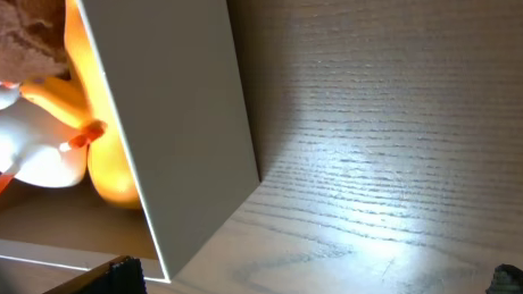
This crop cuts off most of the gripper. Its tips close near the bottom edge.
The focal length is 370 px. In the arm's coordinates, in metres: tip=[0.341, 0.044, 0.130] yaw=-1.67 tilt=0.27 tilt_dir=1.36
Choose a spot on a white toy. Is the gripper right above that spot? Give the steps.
White toy: pixel (25, 135)
Going straight down, the gripper lands at: (379, 125)
Gap right in the picture ≈ -0.176 m
Gap up in the picture ≈ 0.004 m
Picture right, in the arm's axes = (cos(yaw), sin(yaw)) = (cos(-1.67), sin(-1.67)) = (-0.099, -0.995)
Picture up, in the arm's axes = (-sin(yaw), cos(yaw)) = (0.995, -0.099)
Move = gap right × picture right + gap up × picture up = -0.176 × (-0.099, -0.995) + 0.004 × (0.995, -0.099) = (0.021, 0.175) m
Target = tip + move = (0.341, 0.044) + (0.021, 0.175) = (0.362, 0.219) m
Length of the move = √(0.021² + 0.175²) = 0.176 m
Lined up (within 0.02 m)? 0.176 ≥ 0.02, so no
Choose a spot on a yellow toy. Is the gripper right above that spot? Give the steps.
Yellow toy: pixel (83, 111)
Going straight down, the gripper lands at: (379, 125)
Gap right in the picture ≈ -0.150 m
Gap up in the picture ≈ 0.014 m
Picture right, in the arm's axes = (cos(yaw), sin(yaw)) = (cos(-1.67), sin(-1.67)) = (-0.099, -0.995)
Picture up, in the arm's axes = (-sin(yaw), cos(yaw)) = (0.995, -0.099)
Move = gap right × picture right + gap up × picture up = -0.150 × (-0.099, -0.995) + 0.014 × (0.995, -0.099) = (0.029, 0.148) m
Target = tip + move = (0.341, 0.044) + (0.029, 0.148) = (0.370, 0.192) m
Length of the move = √(0.029² + 0.148²) = 0.151 m
Lined up (within 0.02 m)? 0.151 ≥ 0.02, so no
